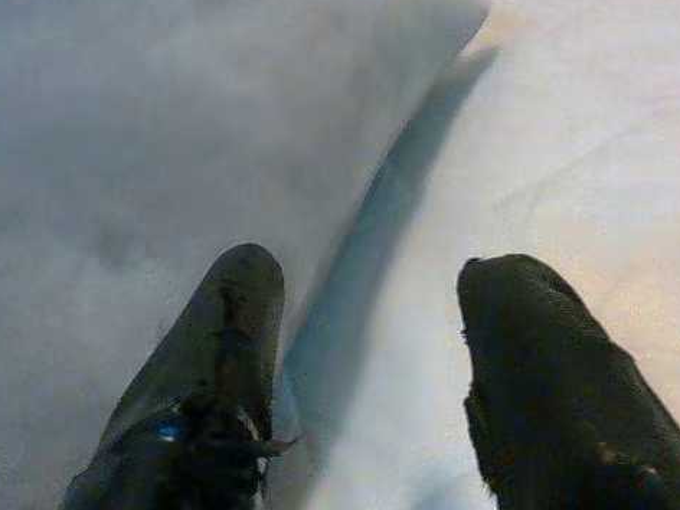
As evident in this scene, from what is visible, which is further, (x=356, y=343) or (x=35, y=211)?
(x=356, y=343)

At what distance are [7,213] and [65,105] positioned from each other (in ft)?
0.144

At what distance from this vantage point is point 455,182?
292 mm

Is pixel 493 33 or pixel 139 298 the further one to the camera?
pixel 493 33

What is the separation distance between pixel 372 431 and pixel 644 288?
110mm

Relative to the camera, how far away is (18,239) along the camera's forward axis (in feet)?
0.488

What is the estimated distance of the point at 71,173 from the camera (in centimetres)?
16.6

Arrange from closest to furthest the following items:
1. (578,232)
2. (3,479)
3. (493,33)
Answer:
(3,479) < (578,232) < (493,33)

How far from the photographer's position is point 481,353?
8.5cm

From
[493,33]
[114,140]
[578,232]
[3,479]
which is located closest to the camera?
[3,479]

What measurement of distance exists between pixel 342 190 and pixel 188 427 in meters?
0.178

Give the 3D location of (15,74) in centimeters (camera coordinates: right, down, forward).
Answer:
(-10.0, -5.6, 17.5)

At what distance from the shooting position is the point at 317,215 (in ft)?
0.728

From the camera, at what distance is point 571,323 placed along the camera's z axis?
0.076 meters

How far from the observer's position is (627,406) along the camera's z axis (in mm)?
64

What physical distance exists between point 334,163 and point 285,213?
0.120ft

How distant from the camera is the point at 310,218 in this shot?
0.716 ft

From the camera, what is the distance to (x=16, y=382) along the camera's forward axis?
0.435 ft

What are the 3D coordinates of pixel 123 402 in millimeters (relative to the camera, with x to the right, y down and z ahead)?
(-26, 17, 69)

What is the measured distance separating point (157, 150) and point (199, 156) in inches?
0.55

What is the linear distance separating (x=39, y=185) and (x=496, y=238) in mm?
179

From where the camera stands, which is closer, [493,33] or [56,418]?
[56,418]

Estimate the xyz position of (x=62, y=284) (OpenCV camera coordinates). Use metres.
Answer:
(-0.071, 0.007, 0.147)
